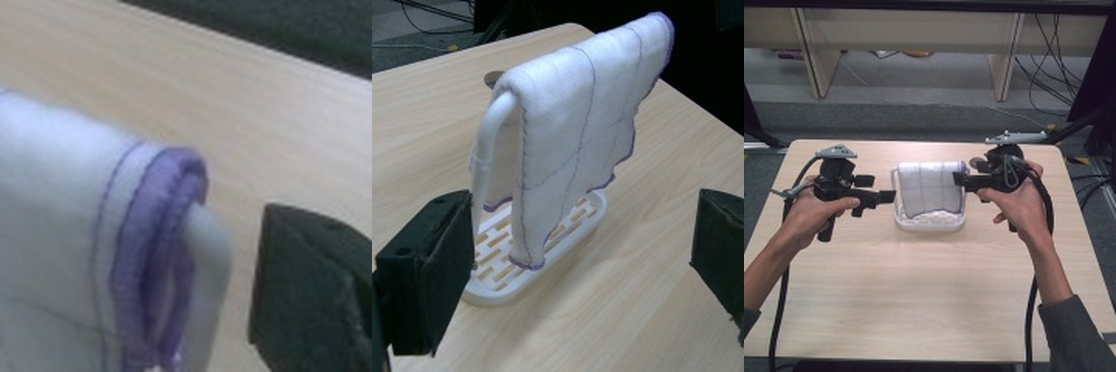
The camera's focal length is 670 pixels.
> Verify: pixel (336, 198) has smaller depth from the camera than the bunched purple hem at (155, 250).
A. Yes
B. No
B. No
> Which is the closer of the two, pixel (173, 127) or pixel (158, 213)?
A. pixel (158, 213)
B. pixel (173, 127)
A. pixel (158, 213)
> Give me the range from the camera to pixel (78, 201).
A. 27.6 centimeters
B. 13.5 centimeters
B. 13.5 centimeters
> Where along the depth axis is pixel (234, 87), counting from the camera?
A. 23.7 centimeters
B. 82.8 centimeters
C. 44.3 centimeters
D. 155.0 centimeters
C. 44.3 centimeters
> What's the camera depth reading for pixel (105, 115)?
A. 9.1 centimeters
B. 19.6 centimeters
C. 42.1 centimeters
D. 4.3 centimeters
C. 42.1 centimeters
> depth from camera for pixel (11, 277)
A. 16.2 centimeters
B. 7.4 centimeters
A. 16.2 centimeters
